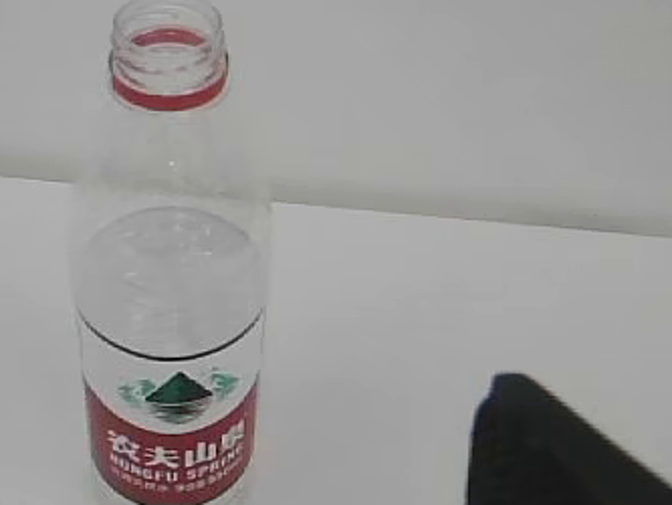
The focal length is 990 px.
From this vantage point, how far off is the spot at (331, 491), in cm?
about 41.5 cm
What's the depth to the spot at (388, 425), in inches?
about 17.4 in
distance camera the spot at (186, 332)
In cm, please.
about 29.4 cm
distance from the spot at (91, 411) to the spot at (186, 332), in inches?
about 2.8 in
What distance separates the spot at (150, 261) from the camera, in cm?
about 28.1 cm
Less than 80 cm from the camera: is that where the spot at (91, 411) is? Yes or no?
yes
